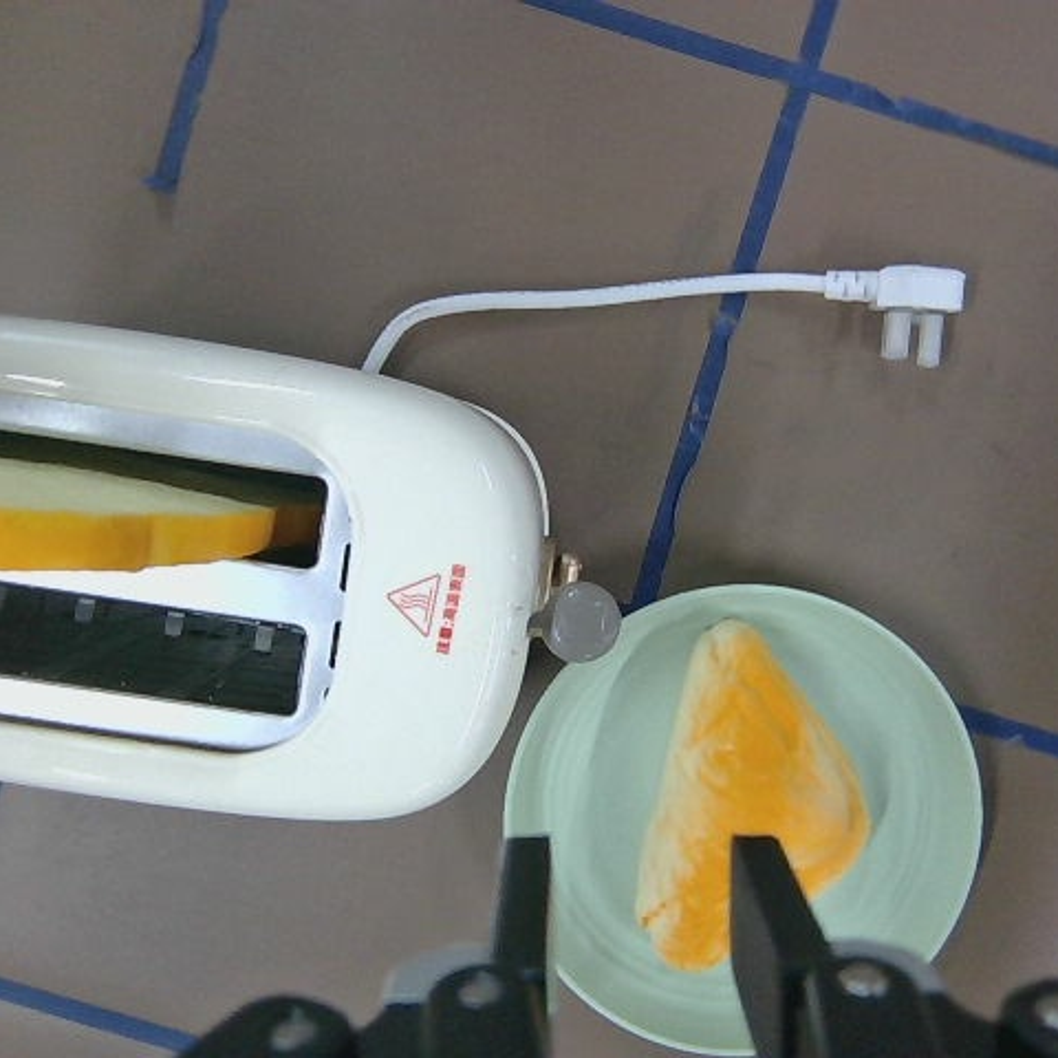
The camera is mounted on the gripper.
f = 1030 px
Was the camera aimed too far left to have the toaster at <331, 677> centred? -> no
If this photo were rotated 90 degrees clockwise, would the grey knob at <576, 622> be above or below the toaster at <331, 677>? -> below
